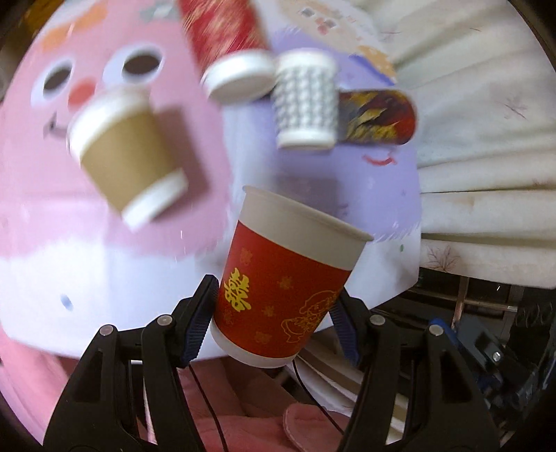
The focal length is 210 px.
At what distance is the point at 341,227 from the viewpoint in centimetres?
7.1

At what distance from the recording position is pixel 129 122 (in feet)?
0.375

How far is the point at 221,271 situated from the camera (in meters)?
0.216

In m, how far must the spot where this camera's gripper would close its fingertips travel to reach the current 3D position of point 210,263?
0.103

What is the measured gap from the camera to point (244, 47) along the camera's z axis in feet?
0.477

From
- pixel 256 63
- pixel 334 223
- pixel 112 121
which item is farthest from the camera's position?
pixel 256 63

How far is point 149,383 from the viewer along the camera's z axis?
0.135 ft

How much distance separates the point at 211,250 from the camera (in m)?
0.212

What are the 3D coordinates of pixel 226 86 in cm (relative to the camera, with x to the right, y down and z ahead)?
(-4.3, -12.7, 16.9)

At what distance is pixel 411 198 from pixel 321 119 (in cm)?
30.3

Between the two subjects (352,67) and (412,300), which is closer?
(352,67)

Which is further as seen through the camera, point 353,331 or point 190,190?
point 190,190

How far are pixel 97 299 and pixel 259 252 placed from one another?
8.14 inches

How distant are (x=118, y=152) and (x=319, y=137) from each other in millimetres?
178

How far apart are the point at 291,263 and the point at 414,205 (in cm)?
42.4

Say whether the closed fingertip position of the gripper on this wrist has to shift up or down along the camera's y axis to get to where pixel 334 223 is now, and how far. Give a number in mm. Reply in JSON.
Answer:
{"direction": "up", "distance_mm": 34}

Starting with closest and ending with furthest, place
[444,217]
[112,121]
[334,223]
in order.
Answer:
[334,223]
[112,121]
[444,217]

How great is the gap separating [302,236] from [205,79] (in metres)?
0.187

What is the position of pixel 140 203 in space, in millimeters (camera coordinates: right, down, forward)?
(-94, -13, 132)

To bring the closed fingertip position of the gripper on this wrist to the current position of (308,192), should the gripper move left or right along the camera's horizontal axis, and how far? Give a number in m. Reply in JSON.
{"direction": "right", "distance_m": 0.045}

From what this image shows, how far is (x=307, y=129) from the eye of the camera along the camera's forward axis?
0.633 ft

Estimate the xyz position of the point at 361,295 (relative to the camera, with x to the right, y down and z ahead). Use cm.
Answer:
(14.4, 11.9, 30.6)

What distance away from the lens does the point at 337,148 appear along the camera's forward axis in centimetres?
28.3

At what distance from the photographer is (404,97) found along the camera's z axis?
0.227 metres

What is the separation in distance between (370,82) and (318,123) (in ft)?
0.929

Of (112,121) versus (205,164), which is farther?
(205,164)

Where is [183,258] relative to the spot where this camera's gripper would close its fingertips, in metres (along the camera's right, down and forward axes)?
(-0.089, 0.002, 0.069)
